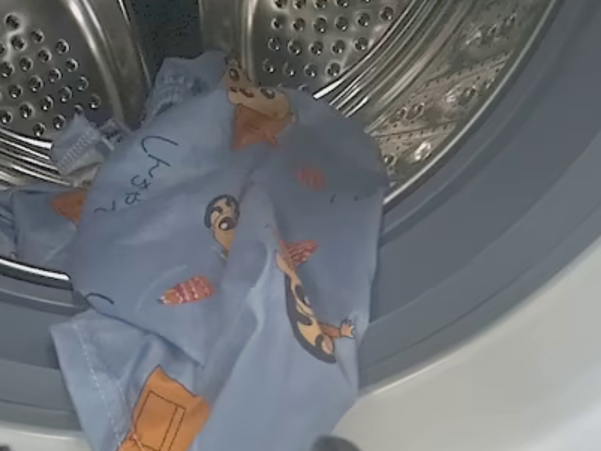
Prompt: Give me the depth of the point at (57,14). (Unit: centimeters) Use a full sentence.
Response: Seen from the camera, the point at (57,14) lies at a depth of 51.9 centimeters.

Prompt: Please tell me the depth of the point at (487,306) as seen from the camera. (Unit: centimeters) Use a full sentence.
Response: Relative to the camera, the point at (487,306) sits at a depth of 26.2 centimeters.

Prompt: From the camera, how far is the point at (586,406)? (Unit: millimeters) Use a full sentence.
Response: The camera is separated from the point at (586,406) by 286 millimeters.

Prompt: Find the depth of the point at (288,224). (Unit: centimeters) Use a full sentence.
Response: The z-distance from the camera to the point at (288,224) is 25.1 centimeters.

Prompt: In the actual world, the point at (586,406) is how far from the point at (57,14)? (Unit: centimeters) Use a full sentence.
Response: Between the point at (586,406) and the point at (57,14), the distance is 42.0 centimeters.

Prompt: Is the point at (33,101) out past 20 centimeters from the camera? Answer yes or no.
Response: Yes

